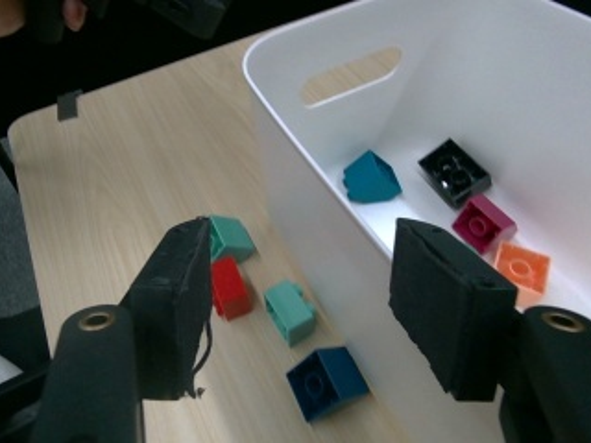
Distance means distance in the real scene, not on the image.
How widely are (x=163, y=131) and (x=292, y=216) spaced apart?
0.228 m

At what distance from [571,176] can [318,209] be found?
7.42 inches

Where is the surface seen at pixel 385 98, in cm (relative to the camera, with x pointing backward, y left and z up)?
(-31.4, -6.8, 9.5)

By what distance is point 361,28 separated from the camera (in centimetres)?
25.5

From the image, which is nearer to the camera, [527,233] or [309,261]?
[309,261]

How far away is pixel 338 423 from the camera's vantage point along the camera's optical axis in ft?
0.797

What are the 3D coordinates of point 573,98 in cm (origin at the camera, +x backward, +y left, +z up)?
(-24.9, -16.4, 7.3)

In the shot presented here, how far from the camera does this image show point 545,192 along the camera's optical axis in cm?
29.0

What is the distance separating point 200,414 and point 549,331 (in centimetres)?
22.9

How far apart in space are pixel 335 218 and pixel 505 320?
0.332 feet

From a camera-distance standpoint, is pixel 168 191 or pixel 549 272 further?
pixel 168 191

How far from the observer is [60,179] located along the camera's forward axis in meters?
0.363

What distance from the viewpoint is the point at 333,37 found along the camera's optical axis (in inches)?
9.77

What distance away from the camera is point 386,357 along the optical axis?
0.636ft

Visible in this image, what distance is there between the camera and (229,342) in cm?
27.2

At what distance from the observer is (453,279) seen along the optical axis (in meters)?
0.076

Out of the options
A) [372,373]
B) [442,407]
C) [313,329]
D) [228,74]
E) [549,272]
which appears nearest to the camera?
[442,407]
